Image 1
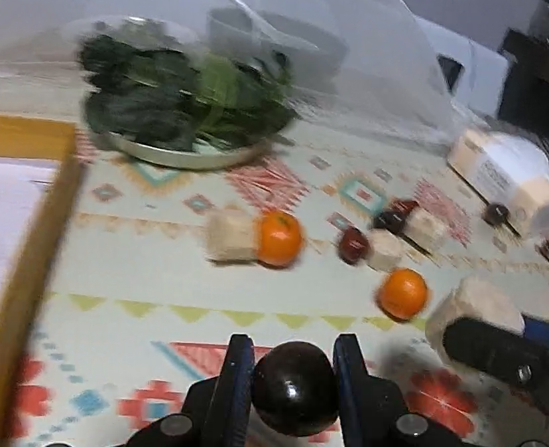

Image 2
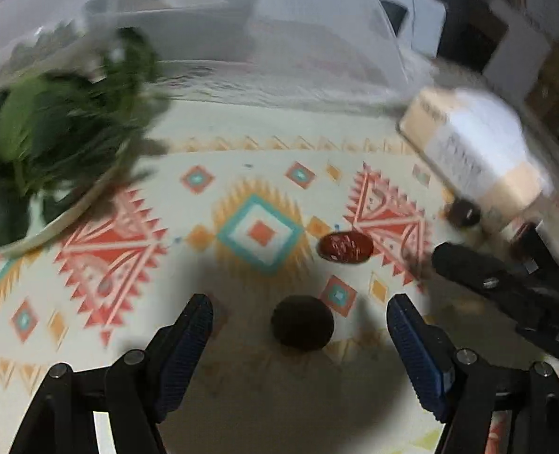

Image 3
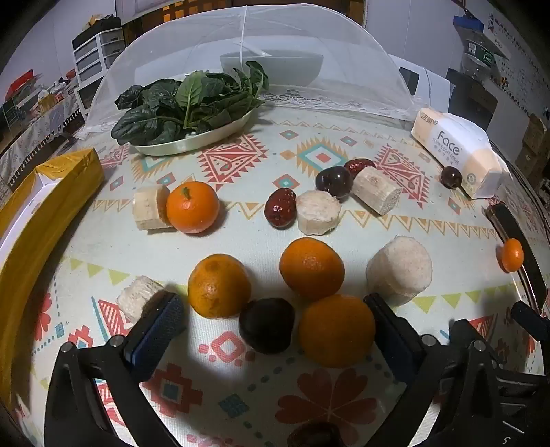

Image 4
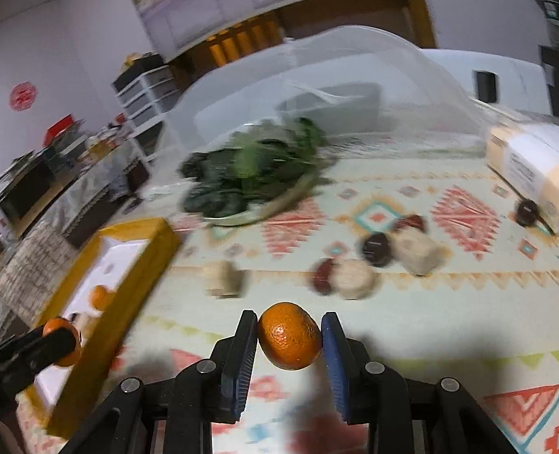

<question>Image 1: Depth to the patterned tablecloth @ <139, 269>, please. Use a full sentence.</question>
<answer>The distance from the camera to the patterned tablecloth @ <139, 269> is 0.244 metres.</answer>
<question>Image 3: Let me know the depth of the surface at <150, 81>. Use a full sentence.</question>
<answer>The surface at <150, 81> has a depth from the camera of 0.561 metres.</answer>
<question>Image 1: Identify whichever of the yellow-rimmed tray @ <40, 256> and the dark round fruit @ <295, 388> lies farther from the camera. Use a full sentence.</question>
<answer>When the yellow-rimmed tray @ <40, 256> and the dark round fruit @ <295, 388> are compared by camera distance, the farther is the yellow-rimmed tray.</answer>
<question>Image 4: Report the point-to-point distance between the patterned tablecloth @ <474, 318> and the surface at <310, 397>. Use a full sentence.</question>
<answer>The straight-line distance between the patterned tablecloth @ <474, 318> and the surface at <310, 397> is 0.125 metres.</answer>
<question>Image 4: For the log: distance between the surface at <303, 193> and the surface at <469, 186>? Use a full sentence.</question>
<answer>The distance separating the surface at <303, 193> and the surface at <469, 186> is roughly 0.207 metres.</answer>
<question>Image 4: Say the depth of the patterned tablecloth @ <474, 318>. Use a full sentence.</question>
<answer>Along the camera's viewing axis, the patterned tablecloth @ <474, 318> is 0.131 metres out.</answer>
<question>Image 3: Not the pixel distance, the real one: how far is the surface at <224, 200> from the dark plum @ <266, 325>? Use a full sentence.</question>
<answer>The distance of the surface at <224, 200> from the dark plum @ <266, 325> is about 0.108 metres.</answer>
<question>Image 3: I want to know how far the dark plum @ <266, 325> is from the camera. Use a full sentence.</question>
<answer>The dark plum @ <266, 325> lies at roughly 0.087 metres from the camera.</answer>
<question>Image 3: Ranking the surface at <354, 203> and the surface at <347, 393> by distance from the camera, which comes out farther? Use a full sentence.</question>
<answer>Of the pair the surface at <354, 203> and the surface at <347, 393>, the one farther out is the surface at <354, 203>.</answer>
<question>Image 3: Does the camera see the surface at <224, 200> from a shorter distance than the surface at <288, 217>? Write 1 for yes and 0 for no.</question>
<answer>0</answer>
